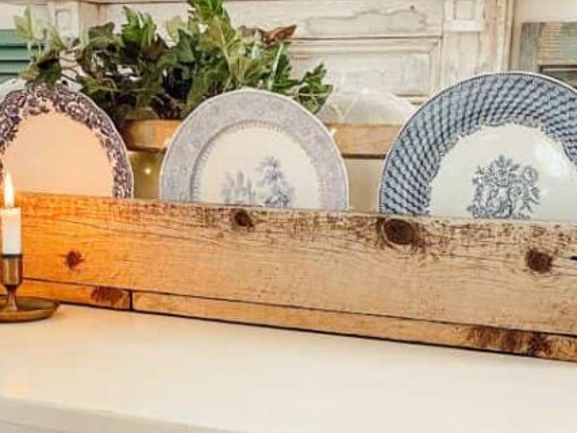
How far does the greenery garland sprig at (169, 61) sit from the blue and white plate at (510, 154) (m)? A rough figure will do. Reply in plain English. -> distance from the blue and white plate at (510, 154) to the greenery garland sprig at (169, 61) is roughly 0.4 metres
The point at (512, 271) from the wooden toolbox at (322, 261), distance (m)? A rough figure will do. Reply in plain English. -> A string stretched from the point at (512, 271) to the wooden toolbox at (322, 261) would measure 0.2 metres.
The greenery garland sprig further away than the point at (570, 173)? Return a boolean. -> true
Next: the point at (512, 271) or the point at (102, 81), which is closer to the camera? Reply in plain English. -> When the point at (512, 271) and the point at (102, 81) are compared by distance to the camera, the closer is the point at (512, 271).
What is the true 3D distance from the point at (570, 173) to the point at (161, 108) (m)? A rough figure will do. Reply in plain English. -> The real-world distance between the point at (570, 173) and the point at (161, 108) is approximately 0.5 metres.
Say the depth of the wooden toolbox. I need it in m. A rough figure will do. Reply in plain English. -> The wooden toolbox appears at a camera distance of 1.5 metres.
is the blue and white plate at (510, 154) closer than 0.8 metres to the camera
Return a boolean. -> false
